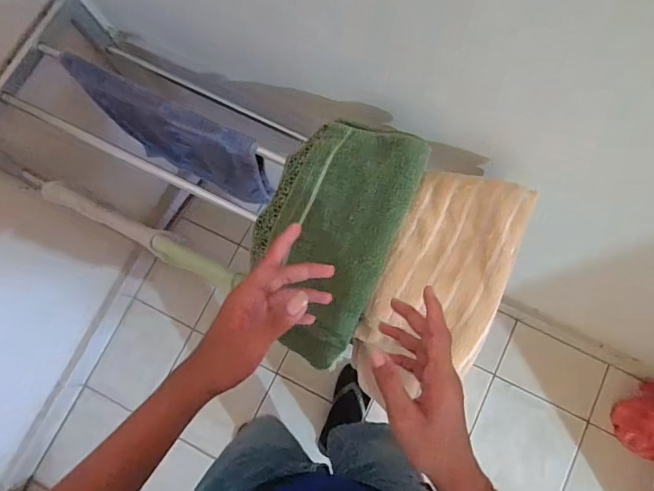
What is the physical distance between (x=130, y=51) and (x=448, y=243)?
2.330ft

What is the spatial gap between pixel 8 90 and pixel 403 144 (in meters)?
0.629

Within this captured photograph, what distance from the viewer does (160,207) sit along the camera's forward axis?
4.374 feet

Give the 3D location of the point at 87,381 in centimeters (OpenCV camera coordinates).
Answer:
(-72.1, 41.0, 135.0)

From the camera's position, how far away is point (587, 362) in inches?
51.61

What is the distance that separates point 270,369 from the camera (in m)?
1.350

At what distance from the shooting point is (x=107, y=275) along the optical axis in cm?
123.7

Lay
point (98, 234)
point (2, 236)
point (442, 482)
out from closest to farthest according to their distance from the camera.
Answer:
point (442, 482) < point (2, 236) < point (98, 234)

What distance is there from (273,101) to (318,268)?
0.576m

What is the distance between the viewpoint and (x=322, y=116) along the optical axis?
0.848 meters

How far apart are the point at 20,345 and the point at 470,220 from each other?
1052mm

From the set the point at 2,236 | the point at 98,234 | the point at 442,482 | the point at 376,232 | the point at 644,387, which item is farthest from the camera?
the point at 644,387

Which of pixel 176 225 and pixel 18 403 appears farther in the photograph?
pixel 176 225

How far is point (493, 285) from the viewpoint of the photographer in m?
0.558

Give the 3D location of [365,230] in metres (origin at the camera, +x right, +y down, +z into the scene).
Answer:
(0.052, -0.019, 0.591)

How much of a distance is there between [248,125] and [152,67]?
0.218 metres

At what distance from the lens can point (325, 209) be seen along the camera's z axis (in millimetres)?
604

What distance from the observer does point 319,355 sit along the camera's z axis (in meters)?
0.620

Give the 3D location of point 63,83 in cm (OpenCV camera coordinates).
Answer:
(-56.3, -34.8, 95.8)

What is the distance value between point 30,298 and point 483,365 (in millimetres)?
1213

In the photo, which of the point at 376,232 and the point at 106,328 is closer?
the point at 376,232

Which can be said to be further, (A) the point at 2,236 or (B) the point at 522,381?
(B) the point at 522,381

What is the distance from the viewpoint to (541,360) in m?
1.332
